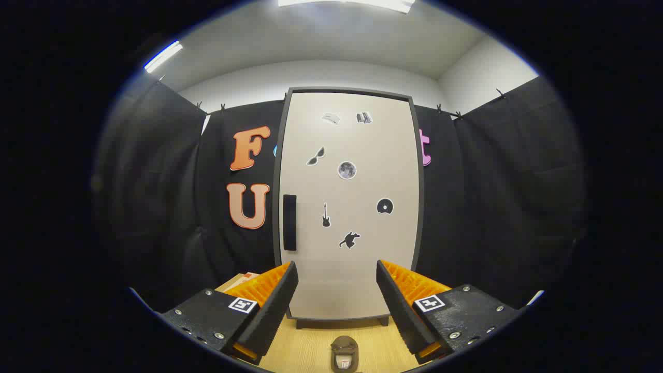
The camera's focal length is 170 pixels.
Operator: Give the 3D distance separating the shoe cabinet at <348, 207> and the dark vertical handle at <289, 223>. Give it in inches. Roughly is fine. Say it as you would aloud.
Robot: six inches
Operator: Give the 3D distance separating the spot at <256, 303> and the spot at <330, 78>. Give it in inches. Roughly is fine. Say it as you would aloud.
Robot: fifty-nine inches
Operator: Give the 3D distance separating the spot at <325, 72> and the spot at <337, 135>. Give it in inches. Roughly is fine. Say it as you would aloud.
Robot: forty-six inches
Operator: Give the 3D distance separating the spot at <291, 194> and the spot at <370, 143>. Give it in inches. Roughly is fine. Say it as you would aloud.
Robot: nine inches
